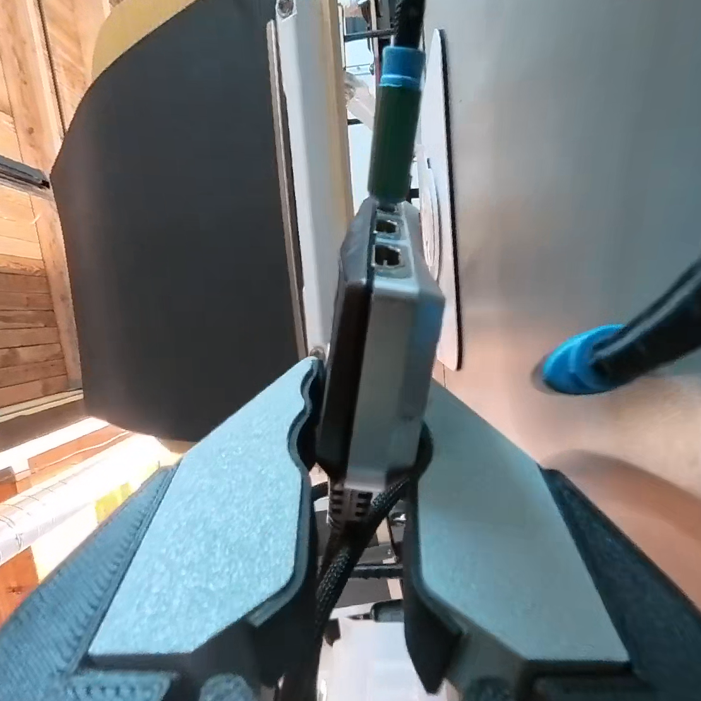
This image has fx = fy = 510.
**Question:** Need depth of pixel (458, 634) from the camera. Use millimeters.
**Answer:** 63

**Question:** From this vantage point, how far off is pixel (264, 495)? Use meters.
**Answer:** 0.085

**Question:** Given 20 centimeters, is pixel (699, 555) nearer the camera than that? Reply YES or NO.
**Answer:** YES

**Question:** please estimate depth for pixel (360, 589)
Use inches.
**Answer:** 33.3

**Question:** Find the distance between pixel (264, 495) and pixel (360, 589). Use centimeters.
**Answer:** 86.2

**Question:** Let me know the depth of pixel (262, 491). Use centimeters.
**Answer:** 8.6

